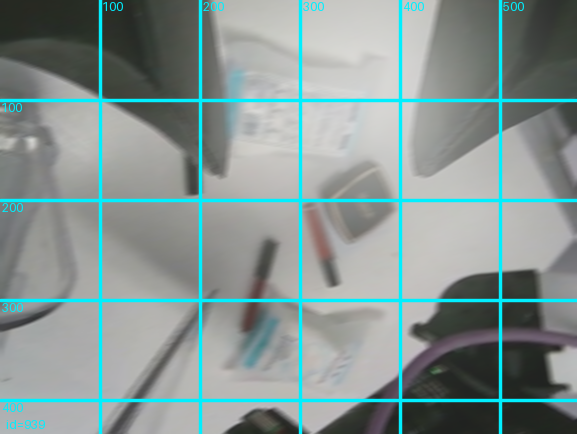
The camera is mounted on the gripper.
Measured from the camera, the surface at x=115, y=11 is 61 mm away.
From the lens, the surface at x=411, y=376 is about 296 mm away.
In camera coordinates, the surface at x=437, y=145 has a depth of 120 mm.
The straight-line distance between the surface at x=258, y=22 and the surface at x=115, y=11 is 403 mm.
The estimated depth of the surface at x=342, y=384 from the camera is 651 mm.
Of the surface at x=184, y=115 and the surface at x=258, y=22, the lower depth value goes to the surface at x=184, y=115.
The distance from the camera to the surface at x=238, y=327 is 551 mm.
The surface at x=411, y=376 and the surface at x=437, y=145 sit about 208 mm from each other.
